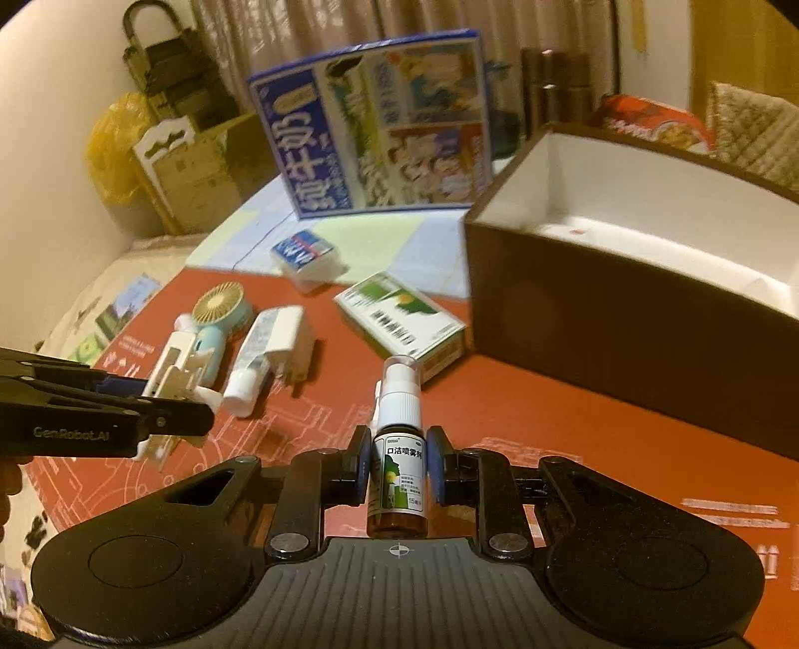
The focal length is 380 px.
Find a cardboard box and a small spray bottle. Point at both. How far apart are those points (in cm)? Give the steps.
Cardboard box: at (630, 269), depth ~ 16.5 cm
Small spray bottle: at (398, 507), depth ~ 10.4 cm
Offset in the image plane ~ 15.0 cm
Depth offset = 16.5 - 10.4 = 6.1 cm
Distance = sqrt(offset in the image plane**2 + depth offset**2) = sqrt(15.0**2 + 6.1**2) = 16.2 cm
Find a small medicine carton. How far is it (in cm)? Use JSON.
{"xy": [395, 318], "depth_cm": 29.9}
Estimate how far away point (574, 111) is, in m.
0.419
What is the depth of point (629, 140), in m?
0.289
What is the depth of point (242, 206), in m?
0.598
